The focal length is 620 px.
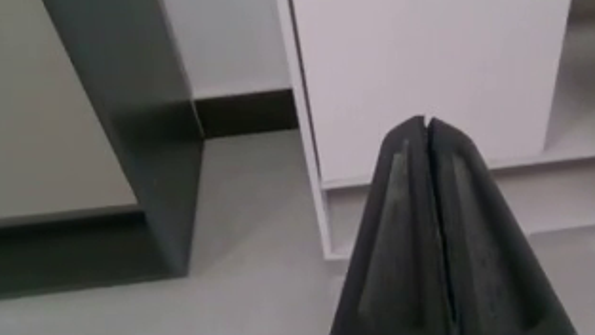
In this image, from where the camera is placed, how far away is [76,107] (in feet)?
2.03

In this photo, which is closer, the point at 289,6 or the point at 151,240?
the point at 289,6

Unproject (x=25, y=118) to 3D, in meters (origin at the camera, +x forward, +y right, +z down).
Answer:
(0.625, -0.255, -0.046)

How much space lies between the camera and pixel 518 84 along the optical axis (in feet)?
1.99

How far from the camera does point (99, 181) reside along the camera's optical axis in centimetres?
68.3

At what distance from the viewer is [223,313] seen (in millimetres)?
768

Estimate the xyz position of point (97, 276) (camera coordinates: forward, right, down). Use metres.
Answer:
(0.805, -0.243, 0.135)

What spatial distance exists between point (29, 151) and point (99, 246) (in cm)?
21.1

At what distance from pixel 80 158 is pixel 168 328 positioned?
0.771ft

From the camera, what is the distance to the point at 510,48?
578mm

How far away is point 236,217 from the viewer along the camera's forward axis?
86.8 centimetres

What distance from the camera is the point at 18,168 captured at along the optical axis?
667 mm

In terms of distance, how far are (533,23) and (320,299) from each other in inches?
15.95

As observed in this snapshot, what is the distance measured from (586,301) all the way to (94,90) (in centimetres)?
58.7

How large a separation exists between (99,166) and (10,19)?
0.17 metres

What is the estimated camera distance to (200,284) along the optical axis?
0.80m

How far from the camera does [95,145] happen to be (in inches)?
25.60

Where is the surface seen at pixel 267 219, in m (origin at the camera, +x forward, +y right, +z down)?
(0.857, -0.038, 0.071)

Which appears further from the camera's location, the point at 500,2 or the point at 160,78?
the point at 160,78

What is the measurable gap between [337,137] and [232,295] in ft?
0.85
